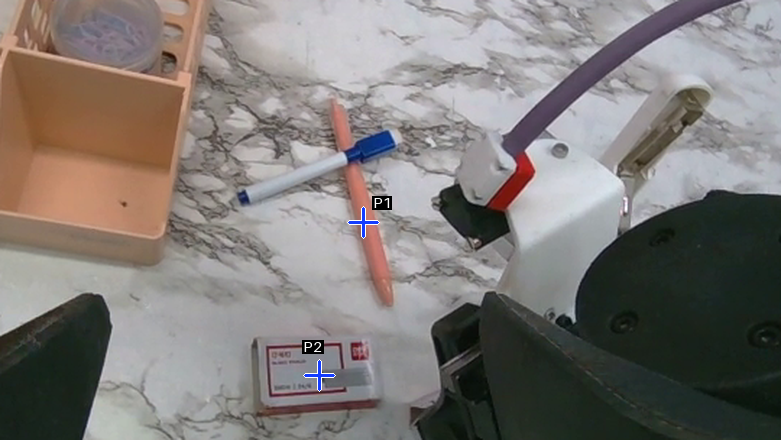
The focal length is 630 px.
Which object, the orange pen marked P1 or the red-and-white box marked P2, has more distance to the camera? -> Farther: the orange pen
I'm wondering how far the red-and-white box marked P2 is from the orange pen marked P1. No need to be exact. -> Roughly 10 cm.
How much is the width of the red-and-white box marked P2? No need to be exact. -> Somewhere near 4 cm.
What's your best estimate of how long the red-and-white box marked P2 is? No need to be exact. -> close to 7 cm
